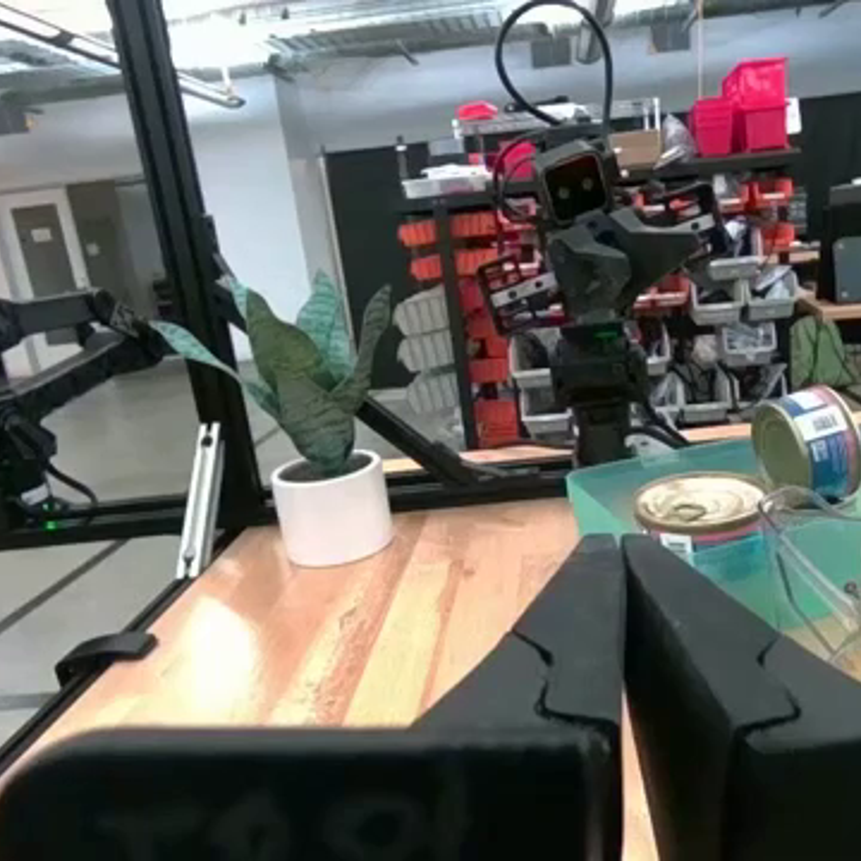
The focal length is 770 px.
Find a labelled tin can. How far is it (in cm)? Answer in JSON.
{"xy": [809, 453], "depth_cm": 49.5}
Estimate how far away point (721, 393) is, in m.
2.423
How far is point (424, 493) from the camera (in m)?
0.748
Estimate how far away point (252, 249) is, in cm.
470.8
